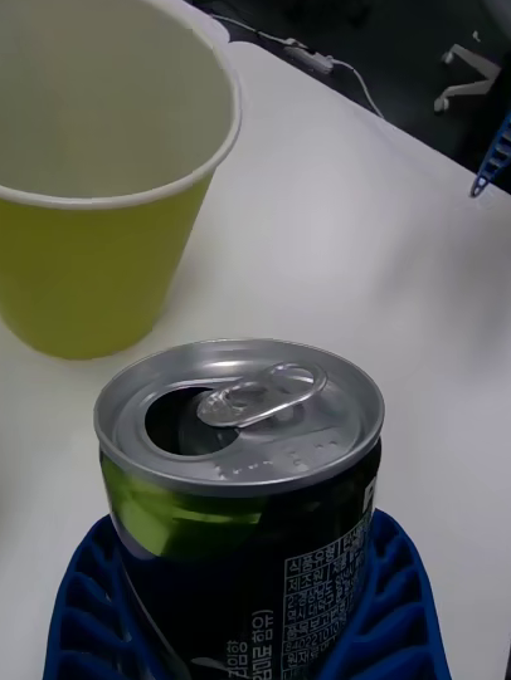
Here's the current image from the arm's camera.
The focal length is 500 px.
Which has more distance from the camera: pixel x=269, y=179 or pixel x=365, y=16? Pixel x=365, y=16 sits farther back.
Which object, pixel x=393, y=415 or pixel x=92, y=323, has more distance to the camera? Pixel x=393, y=415, I'd say.
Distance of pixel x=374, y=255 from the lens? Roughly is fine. About 24 inches.
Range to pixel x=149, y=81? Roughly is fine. Its depth is about 15 inches.
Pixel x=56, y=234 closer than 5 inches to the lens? No
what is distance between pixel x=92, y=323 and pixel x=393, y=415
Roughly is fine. roughly 12 inches
